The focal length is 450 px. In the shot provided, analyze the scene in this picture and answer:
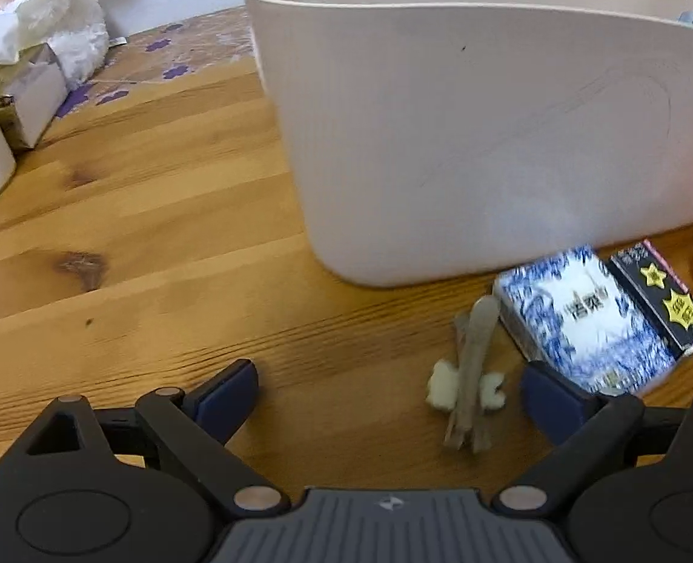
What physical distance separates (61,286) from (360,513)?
0.689ft

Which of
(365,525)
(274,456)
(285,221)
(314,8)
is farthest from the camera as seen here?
(285,221)

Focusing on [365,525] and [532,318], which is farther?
[532,318]

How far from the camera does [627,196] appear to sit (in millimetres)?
151

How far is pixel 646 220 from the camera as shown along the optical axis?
0.550 ft

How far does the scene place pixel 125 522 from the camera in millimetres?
53

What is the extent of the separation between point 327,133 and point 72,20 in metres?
0.41

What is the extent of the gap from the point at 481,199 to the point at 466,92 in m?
0.04

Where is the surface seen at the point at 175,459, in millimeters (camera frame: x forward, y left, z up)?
(75, 32, -33)

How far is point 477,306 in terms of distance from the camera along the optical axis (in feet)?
0.54

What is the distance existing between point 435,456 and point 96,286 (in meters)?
0.17

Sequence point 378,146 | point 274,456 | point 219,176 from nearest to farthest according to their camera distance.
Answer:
point 378,146, point 274,456, point 219,176

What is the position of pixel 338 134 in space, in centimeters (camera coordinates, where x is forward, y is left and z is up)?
(12.0, 0.3, 4.0)

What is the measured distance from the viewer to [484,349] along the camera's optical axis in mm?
157

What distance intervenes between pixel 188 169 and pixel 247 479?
223 millimetres

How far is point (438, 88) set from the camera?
105 millimetres

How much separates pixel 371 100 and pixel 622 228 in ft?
0.42

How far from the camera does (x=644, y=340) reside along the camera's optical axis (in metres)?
0.14

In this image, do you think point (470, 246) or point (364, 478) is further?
point (470, 246)

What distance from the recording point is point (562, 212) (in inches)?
5.95

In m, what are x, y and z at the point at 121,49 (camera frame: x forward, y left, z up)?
(0.422, 0.265, 0.257)

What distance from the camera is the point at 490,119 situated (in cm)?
11.4

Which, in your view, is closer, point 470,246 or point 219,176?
point 470,246
